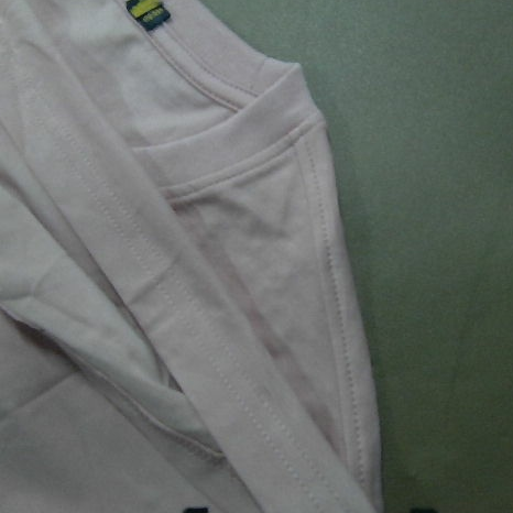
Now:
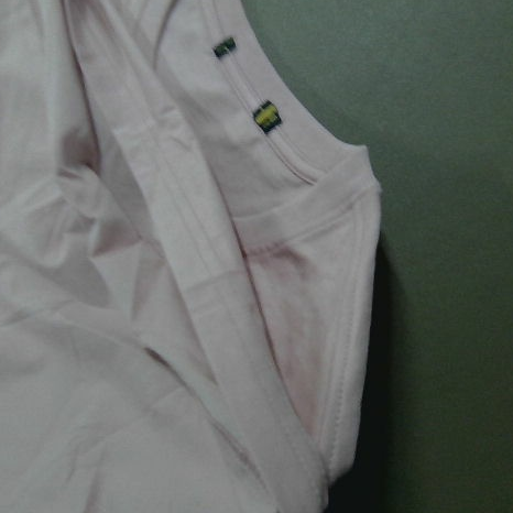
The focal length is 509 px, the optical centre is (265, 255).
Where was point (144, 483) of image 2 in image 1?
out of view
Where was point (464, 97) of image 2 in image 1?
out of view
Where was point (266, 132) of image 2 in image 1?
moved
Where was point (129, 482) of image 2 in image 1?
out of view
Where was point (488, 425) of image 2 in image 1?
out of view
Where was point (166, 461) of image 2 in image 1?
out of view
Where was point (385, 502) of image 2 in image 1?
out of view
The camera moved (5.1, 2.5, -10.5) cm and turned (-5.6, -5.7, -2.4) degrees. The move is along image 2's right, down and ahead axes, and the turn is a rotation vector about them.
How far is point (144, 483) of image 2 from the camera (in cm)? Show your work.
In image 1: out of view, so can't triangulate
Depth by eye ≈ 27.0 cm
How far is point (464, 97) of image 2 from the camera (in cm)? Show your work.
In image 1: out of view, so can't triangulate
Depth by eye ≈ 24.8 cm
